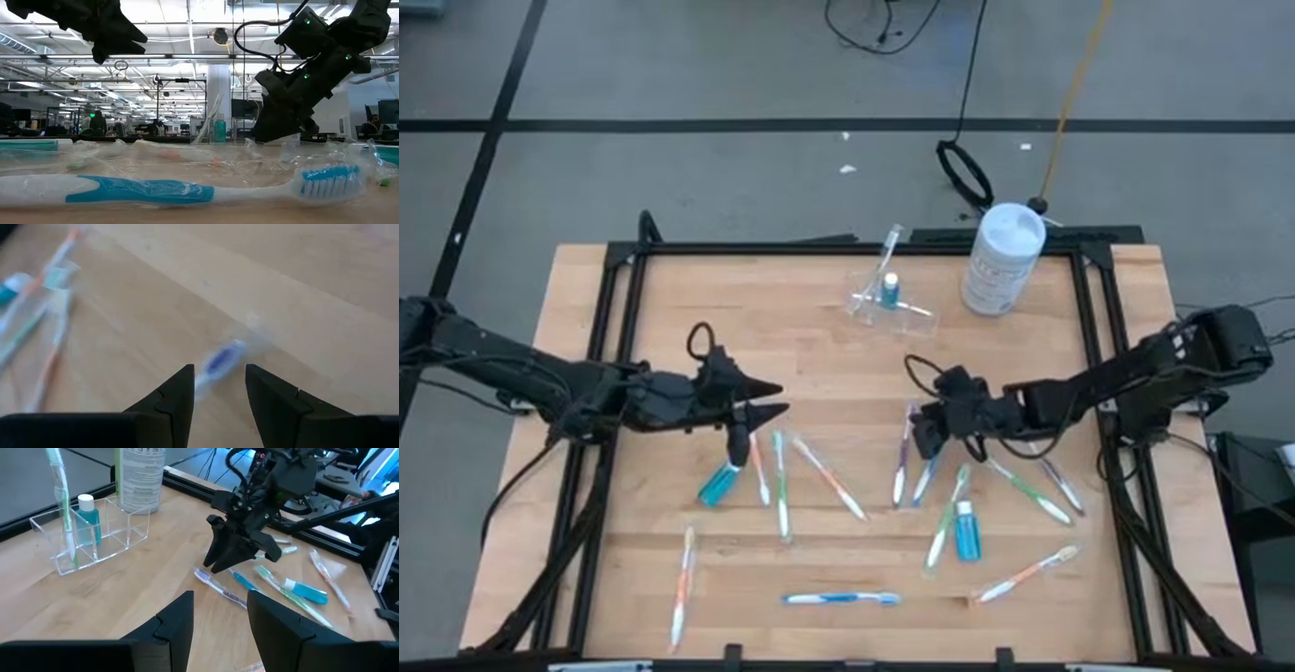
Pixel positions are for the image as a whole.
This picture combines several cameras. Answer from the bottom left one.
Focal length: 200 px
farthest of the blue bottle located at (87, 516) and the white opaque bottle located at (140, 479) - the white opaque bottle
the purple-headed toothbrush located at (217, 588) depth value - 37.3 centimeters
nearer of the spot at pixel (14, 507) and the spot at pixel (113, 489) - the spot at pixel (113, 489)
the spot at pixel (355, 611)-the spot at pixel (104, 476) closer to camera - the spot at pixel (355, 611)
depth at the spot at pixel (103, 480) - 241.9 centimeters
